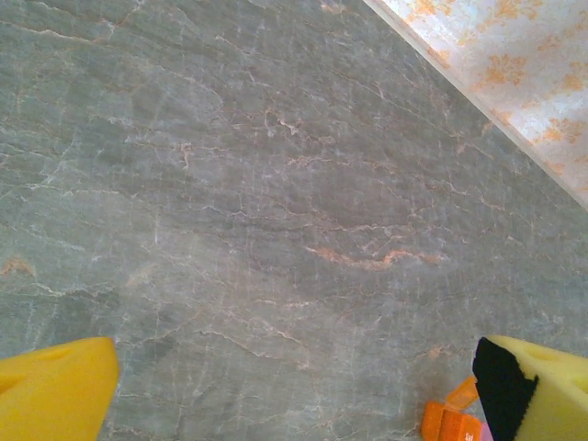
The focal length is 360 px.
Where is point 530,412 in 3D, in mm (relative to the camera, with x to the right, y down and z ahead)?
(48, 38, 72)

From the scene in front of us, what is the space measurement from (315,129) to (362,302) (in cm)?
17.9

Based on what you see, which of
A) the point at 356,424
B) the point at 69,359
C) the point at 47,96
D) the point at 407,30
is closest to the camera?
the point at 69,359

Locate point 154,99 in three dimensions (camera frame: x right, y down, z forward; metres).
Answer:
(-0.111, -0.100, 0.296)

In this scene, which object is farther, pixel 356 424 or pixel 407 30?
pixel 407 30

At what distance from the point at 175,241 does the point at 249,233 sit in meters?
0.063

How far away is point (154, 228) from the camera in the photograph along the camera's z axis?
27.7cm

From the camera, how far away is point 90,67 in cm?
27.8

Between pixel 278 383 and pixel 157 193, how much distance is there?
18.4 centimetres

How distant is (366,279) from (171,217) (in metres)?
0.196

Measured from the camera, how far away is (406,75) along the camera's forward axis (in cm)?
45.0

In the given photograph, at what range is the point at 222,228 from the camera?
0.303 meters

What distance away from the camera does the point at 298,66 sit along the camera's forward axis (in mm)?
372

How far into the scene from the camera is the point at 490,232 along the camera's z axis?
467 millimetres

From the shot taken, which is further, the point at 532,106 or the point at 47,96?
the point at 532,106

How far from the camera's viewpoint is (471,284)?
1.416 feet

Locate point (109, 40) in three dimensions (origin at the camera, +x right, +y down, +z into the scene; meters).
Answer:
(-0.145, -0.145, 0.288)

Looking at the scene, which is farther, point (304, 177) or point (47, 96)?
point (304, 177)

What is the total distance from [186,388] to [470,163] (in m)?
0.429

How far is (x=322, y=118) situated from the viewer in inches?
14.74

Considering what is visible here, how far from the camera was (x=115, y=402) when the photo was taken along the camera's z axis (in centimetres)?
24.4

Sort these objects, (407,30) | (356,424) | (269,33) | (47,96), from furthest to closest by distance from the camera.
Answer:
(407,30), (269,33), (356,424), (47,96)
